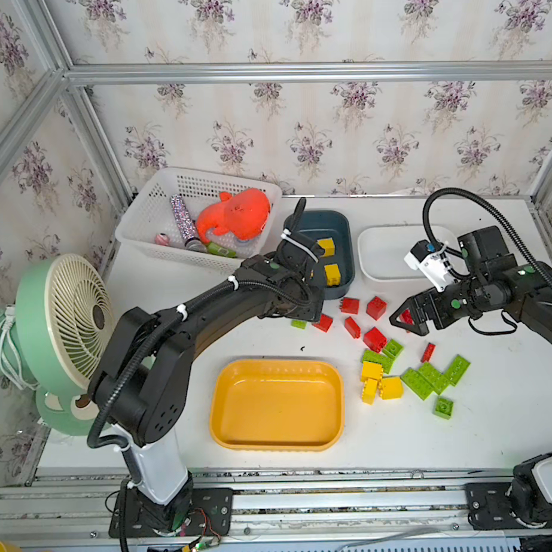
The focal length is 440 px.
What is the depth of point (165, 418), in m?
0.482
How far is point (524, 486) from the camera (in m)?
0.665
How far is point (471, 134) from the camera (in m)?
1.167
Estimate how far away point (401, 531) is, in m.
0.734
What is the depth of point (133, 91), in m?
1.081
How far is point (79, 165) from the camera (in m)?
1.058
